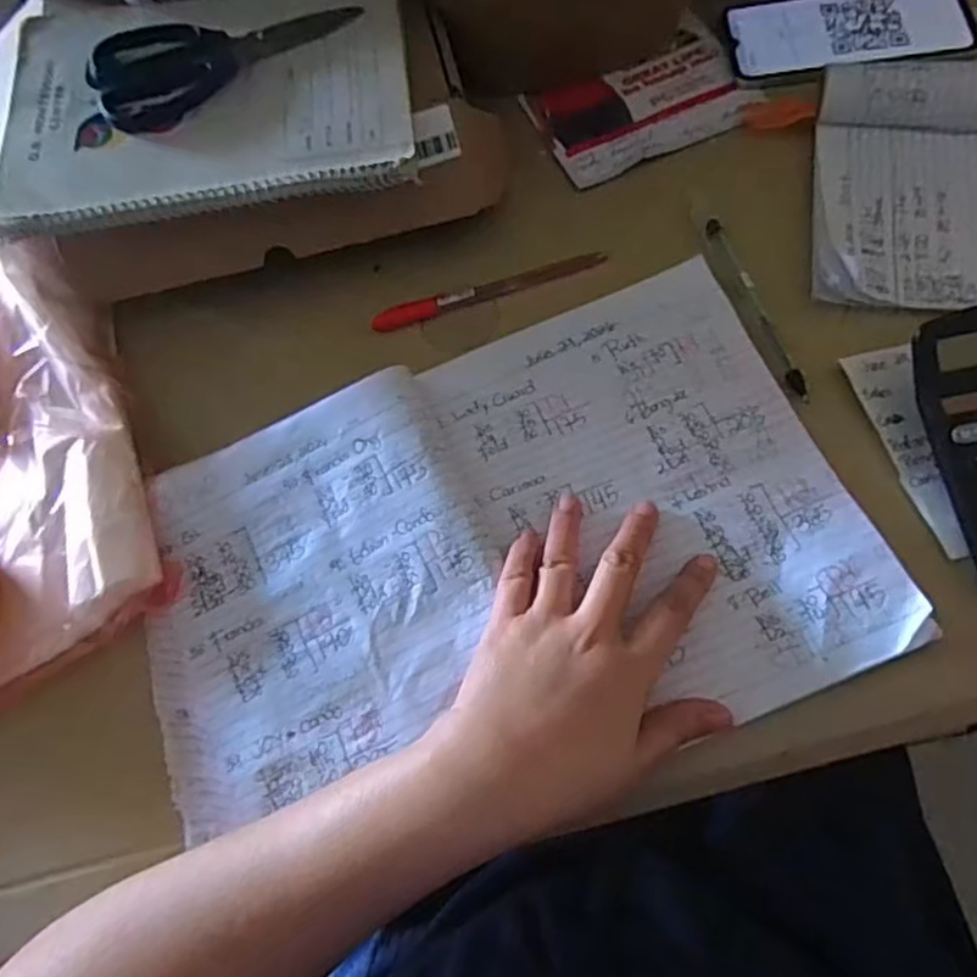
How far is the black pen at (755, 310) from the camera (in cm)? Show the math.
Edge pixels: (705, 221), (802, 401)
Physical span across the view ≈ 12.1 cm
Span in the image = √((802 - 705)² + (401 - 221)²) = 204 px
Focal length ≈ 760 px
Distance = focal length · physical span / span in the image = 760 · 12.1 / 204 = 45.1 cm
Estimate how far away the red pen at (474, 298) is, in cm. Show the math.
Edge pixels: (371, 326), (606, 255)
Physical span across the view ≈ 15.5 cm
Span in the image = √((606 - 371)² + (326 - 255)²) = 245 px
Distance = focal length · physical span / span in the image = 760 · 15.5 / 245 = 48.1 cm
